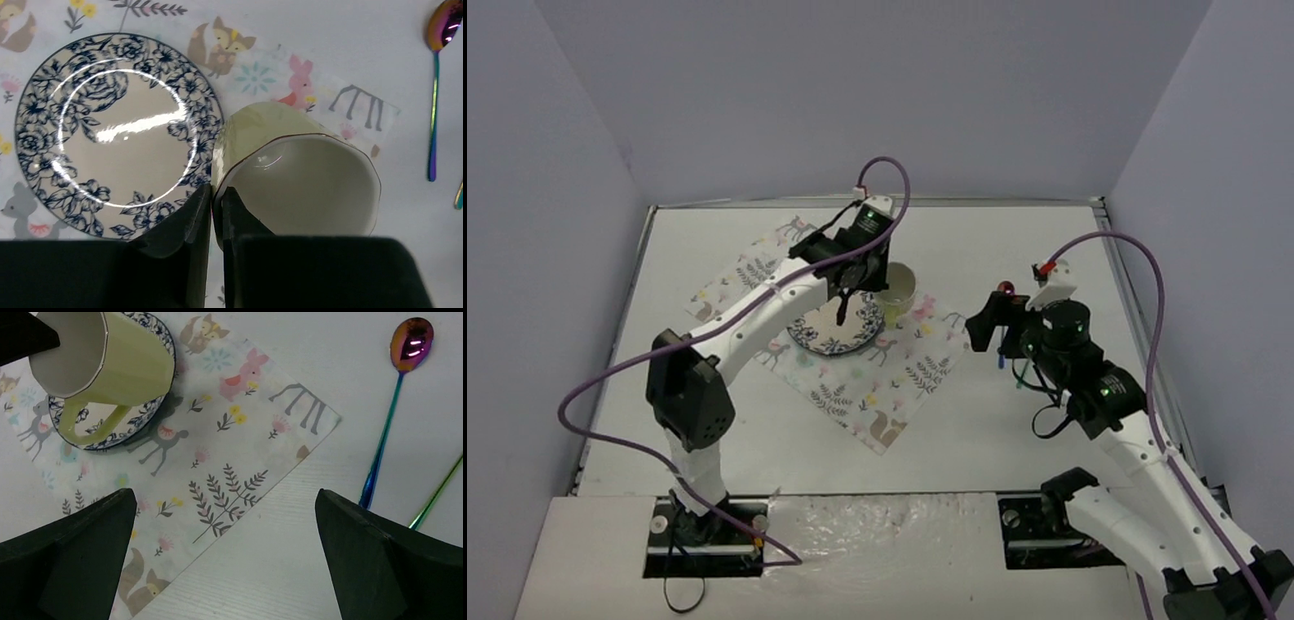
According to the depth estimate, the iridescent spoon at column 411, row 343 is 32.6 centimetres from the camera.
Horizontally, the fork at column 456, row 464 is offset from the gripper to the right.
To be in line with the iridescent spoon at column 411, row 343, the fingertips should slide 19.0 centimetres right.
